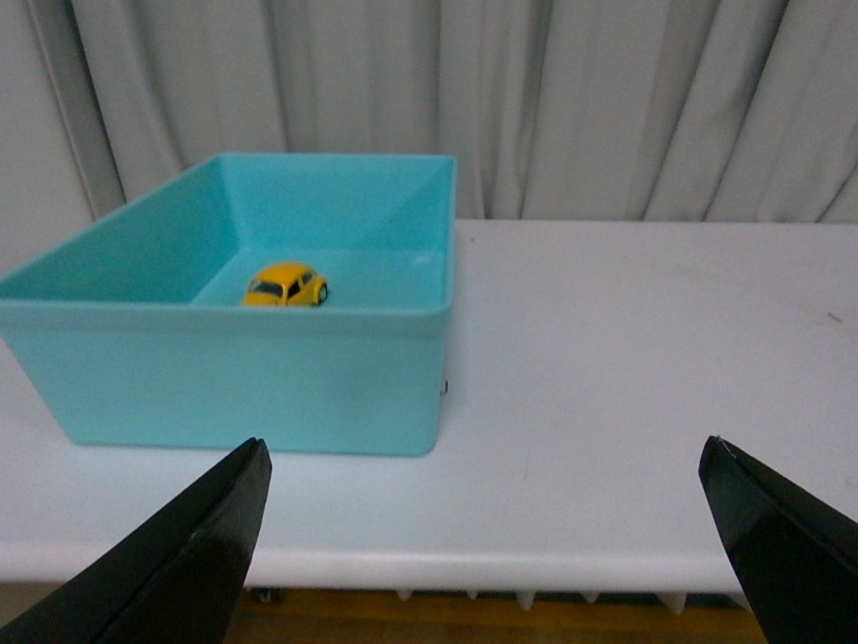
Lateral offset, tool tip to the yellow beetle toy near <284, 285>? Give it in centimeters.
Answer:
13.3 centimeters to the left.
Please report the distance between the lens and the yellow beetle toy near <284, 285>. Give it in centimeters.
Answer:
46.4 centimeters.
